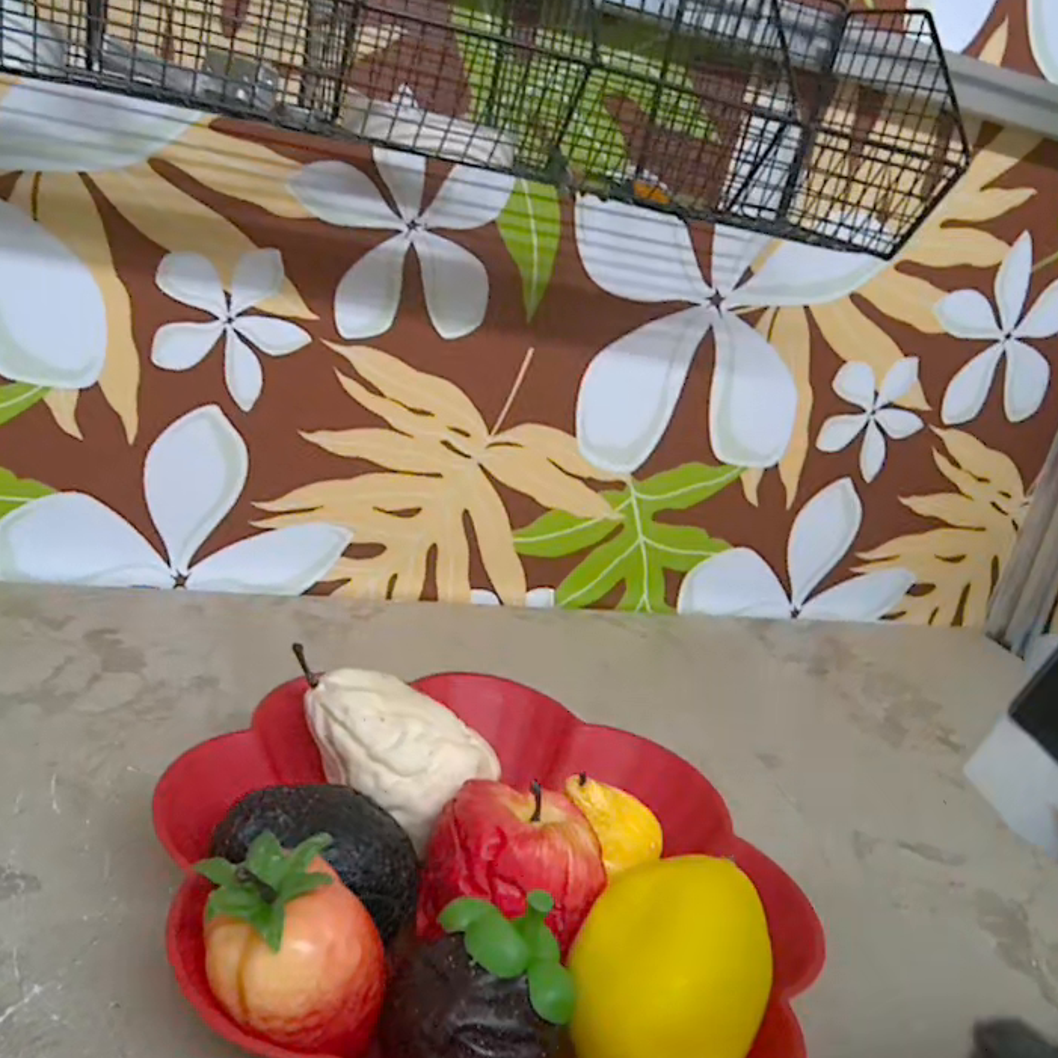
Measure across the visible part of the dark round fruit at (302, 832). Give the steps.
Real span ~ 7.4 cm
Edge pixels: (240, 800), (419, 894)
Span in the image = sqrt((419 - 240)**2 + (894 - 800)**2) = 202 px
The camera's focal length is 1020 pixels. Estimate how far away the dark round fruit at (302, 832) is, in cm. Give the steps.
Depth = focal length * real span / span in the image = 1020 * 7.4 / 202 = 37.4 cm
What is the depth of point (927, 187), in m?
0.729
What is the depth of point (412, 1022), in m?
0.316
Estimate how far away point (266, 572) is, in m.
0.700
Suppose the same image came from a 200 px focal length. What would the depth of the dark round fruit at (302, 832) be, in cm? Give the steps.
Depth = focal length * real span / span in the image = 200 * 7.4 / 202 = 7.3 cm
